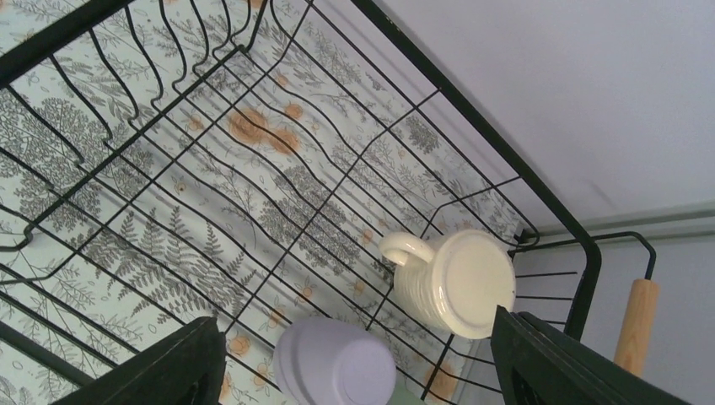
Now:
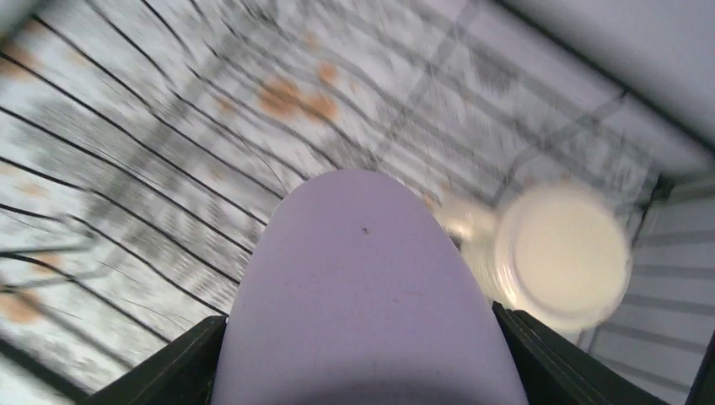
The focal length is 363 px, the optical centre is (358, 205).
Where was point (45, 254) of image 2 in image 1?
out of view
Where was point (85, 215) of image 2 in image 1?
[21, 209]
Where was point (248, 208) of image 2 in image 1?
[209, 222]
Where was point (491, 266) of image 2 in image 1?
[428, 288]
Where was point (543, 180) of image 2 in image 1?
[451, 226]
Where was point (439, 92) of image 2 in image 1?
[383, 144]
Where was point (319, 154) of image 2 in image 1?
[281, 179]
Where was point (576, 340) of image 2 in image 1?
[467, 353]
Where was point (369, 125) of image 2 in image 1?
[325, 162]
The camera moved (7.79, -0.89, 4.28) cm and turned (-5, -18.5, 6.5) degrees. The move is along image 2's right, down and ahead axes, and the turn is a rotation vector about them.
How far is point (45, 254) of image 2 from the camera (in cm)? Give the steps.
In image 1: out of view, so can't triangulate
Depth by eye ≈ 31.5 cm
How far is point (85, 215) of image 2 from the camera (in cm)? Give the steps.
In image 1: (21, 209)
Lens distortion: small
With the camera's turn undone = (21, 209) rotated by (5, 18.5, -6.5) degrees = (194, 204)
Disparity in x = 194 - 85 = 109 px
Pixels from centre = 194 - 358 = -164 px
Depth = (focal length * move right - pixels from centre * move ahead) / disparity = (363 * 7.79 - (-164) * 4.28) / 109 = (2827.77 - (-701.92)) / 109 = 3529.69 / 109 = 32.4 cm
